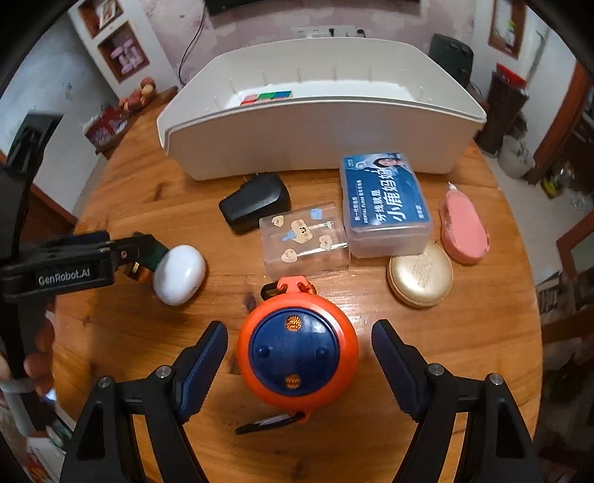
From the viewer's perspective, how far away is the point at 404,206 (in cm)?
13.5

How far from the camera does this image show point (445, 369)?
6.8 centimetres

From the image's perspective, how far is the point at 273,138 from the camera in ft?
0.556

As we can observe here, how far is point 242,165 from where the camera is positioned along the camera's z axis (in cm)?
20.3

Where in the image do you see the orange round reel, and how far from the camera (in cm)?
[298, 351], 12.3 cm

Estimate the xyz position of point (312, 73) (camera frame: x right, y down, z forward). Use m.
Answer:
(0.017, -0.303, 0.274)

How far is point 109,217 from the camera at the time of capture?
0.243 meters

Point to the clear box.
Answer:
(304, 240)

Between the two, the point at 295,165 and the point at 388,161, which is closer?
the point at 388,161

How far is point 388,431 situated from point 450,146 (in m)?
0.235

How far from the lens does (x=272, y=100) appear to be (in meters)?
0.134

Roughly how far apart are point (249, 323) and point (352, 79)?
15.02 inches

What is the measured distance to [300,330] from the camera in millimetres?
128

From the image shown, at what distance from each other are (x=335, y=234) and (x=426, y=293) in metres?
0.076

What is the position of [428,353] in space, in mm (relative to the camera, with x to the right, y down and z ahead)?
(93, 66, 140)

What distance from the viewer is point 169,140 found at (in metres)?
0.158

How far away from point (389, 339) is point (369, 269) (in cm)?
8.3

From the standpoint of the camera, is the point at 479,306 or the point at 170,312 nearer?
the point at 479,306

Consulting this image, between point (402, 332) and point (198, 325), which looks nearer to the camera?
point (402, 332)
